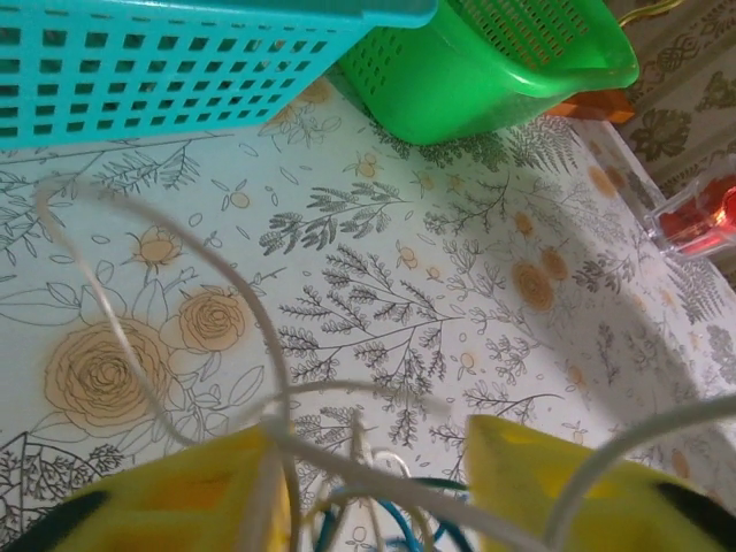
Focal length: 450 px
### Which side of the frame, right or left, holds the teal basket located at column 96, row 69?
left

### Is the teal basket located at column 96, row 69's pixel x-coordinate greater than half the image width?
no

### A hand reaching in from which edge of the photo is less likely to knock the green basket located at column 491, row 62, right or left?
left

